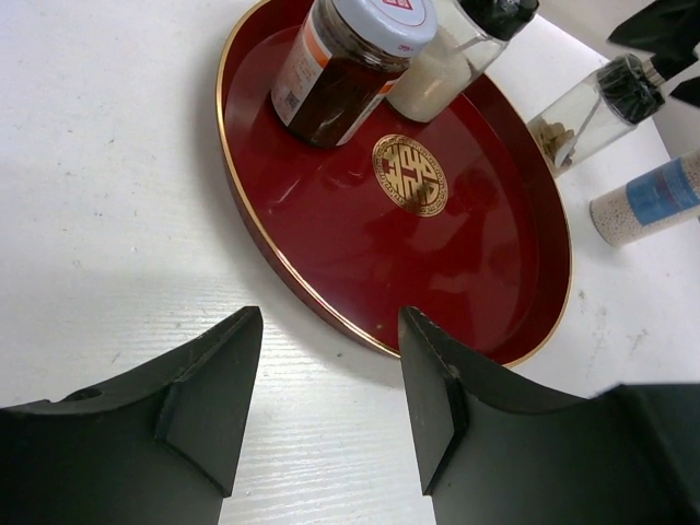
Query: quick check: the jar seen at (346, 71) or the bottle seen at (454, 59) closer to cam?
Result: the jar
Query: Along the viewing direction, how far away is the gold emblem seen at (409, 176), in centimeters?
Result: 31.7 cm
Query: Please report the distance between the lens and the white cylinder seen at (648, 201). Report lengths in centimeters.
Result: 40.4 cm
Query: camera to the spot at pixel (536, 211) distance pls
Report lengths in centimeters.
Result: 38.0 cm
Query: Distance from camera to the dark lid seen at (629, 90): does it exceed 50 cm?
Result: no
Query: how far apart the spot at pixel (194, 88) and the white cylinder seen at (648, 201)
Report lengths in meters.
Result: 0.413 m
